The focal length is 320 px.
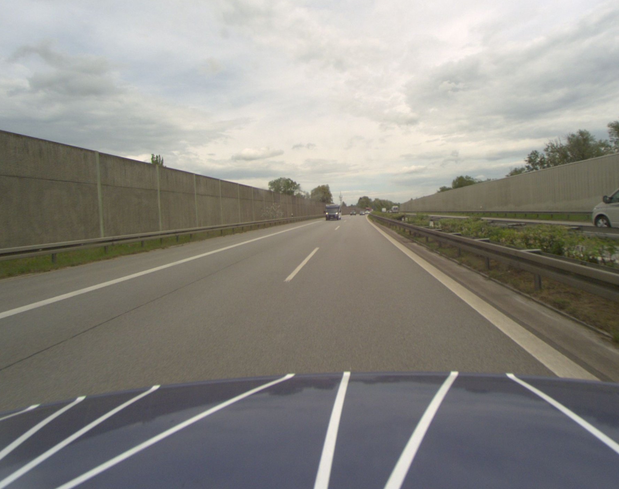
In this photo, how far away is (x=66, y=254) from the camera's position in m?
10.6

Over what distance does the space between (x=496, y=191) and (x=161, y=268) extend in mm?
38526

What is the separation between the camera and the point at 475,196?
4348 centimetres

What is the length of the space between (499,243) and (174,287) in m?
7.74

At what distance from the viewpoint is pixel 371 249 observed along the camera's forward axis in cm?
1299

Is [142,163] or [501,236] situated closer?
[501,236]

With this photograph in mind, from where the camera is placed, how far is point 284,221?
4241 centimetres

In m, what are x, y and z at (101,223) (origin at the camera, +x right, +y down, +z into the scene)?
(-8.59, -0.98, 14.52)

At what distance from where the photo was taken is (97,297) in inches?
281

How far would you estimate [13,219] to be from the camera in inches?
441

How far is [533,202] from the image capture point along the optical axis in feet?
93.1

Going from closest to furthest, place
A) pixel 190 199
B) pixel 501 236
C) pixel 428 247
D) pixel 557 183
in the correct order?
pixel 501 236, pixel 428 247, pixel 190 199, pixel 557 183

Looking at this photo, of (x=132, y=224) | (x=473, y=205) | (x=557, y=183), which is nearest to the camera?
(x=132, y=224)

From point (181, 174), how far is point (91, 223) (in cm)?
721

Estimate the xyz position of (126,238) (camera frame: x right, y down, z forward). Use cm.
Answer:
(-831, -40, 1599)

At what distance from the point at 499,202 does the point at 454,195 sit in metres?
18.5

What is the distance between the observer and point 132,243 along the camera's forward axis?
43.8 feet

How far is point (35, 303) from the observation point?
6.98 m

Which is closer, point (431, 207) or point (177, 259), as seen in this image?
point (177, 259)

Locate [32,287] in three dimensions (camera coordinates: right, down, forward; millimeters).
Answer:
(-6418, 944, 8510)

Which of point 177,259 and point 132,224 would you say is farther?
point 132,224

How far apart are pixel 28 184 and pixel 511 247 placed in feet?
47.8

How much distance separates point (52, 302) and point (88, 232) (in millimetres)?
8144
